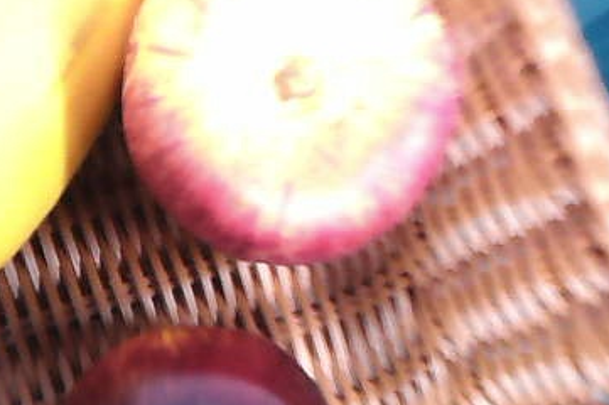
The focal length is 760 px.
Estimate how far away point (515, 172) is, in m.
0.17
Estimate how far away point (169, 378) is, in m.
0.14
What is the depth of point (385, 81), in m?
0.14
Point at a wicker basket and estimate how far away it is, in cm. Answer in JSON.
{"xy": [520, 333], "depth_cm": 18.5}
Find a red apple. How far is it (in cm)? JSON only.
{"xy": [291, 83], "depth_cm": 13.7}
